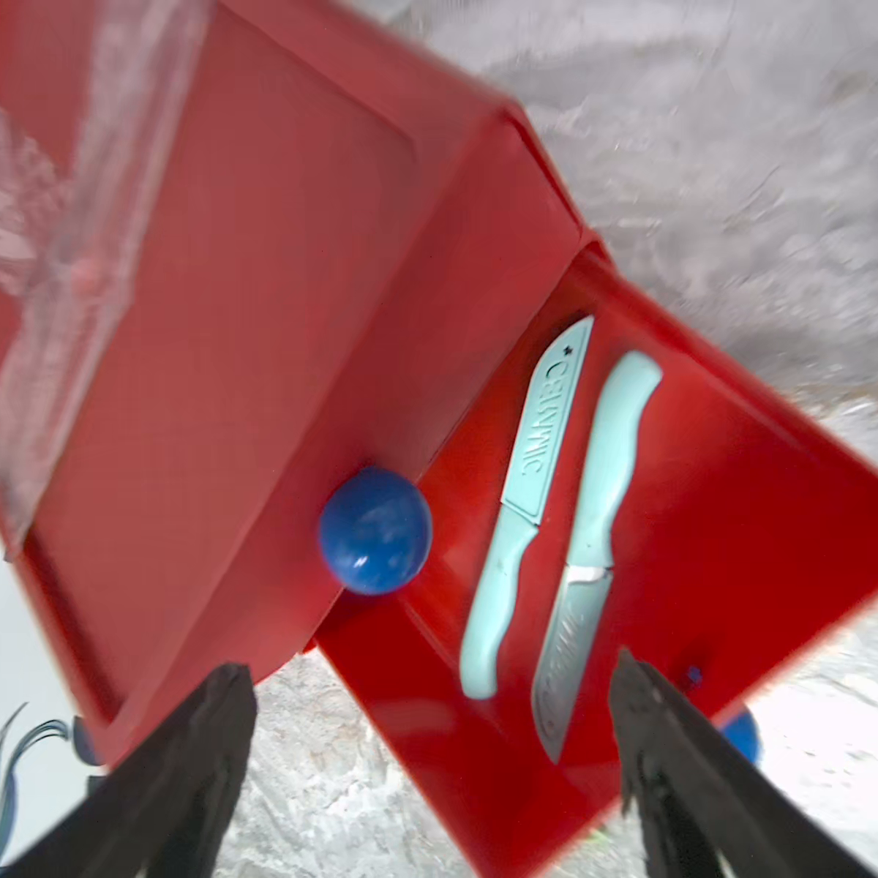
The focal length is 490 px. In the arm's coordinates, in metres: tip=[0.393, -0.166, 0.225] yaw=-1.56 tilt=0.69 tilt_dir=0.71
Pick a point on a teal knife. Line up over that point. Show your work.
Teal knife: at (560, 364)
Going straight down, the gripper lands at: (579, 550)
Gap right in the image ≈ -0.006 m
Gap up in the image ≈ 0.076 m
Image right, in the arm's axes = (cos(yaw), sin(yaw)) = (cos(-1.56), sin(-1.56)) = (0.011, -1.000)
Image up, in the arm's axes = (-sin(yaw), cos(yaw)) = (1.000, 0.011)
Move = gap right * image right + gap up * image up = -0.006 * (0.011, -1.000) + 0.076 * (1.000, 0.011) = (0.076, 0.007) m
Goal = tip + move = (0.393, -0.166) + (0.076, 0.007) = (0.469, -0.159) m
Distance to move = sqrt(0.076^2 + 0.007^2) = 0.076 m
Lined up to begin with (within 0.02 m)? 0.076 >= 0.02, so no
